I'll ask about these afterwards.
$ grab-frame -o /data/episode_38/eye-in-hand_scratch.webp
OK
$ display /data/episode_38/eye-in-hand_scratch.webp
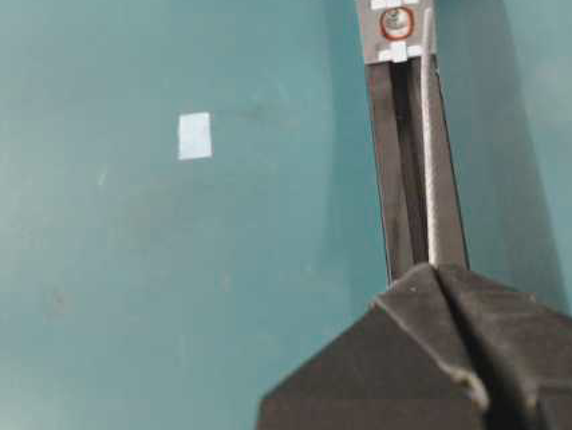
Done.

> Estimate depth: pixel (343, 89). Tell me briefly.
The depth is 11.3 inches.
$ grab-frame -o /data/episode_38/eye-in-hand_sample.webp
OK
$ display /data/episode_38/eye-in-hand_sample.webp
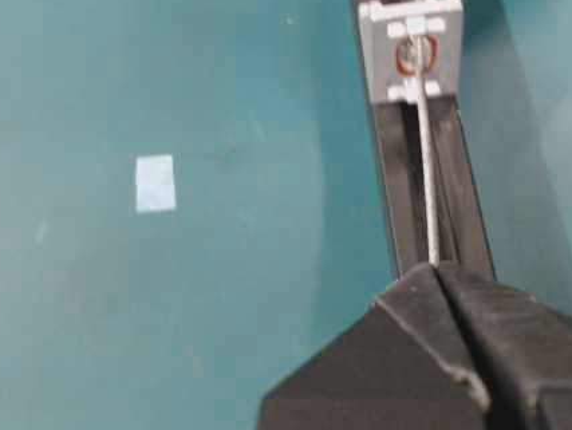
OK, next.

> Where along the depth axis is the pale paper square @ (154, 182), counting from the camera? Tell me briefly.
It's 9.5 inches away.
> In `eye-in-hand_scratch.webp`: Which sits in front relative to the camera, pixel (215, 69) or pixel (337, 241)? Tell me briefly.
The nearer one is pixel (337, 241).
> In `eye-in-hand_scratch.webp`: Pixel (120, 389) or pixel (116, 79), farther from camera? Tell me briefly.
I'd go with pixel (116, 79).
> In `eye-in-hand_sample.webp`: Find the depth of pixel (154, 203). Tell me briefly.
Estimated at 9.4 inches.
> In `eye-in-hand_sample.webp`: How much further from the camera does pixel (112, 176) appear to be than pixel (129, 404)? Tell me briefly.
Depth difference is 1.4 inches.
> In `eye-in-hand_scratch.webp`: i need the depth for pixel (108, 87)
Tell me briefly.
I'd say 12.0 inches.
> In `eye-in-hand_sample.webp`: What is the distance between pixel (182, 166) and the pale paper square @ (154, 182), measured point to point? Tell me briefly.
Best guess: 0.4 inches.
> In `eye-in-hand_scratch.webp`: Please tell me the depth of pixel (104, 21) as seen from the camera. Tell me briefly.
12.7 inches.
